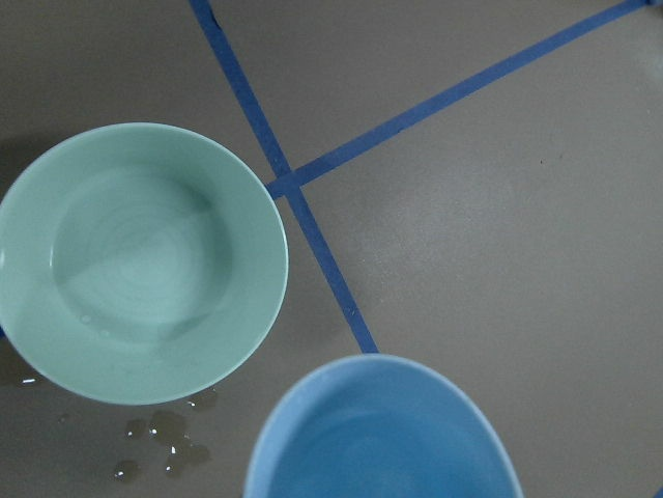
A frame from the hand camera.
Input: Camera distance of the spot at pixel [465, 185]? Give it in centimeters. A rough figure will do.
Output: about 32 cm
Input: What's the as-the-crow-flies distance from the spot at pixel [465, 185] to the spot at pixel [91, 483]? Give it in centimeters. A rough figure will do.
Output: about 27 cm
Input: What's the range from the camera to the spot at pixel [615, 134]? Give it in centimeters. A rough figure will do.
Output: about 38 cm
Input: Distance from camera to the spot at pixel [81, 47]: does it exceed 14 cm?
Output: yes
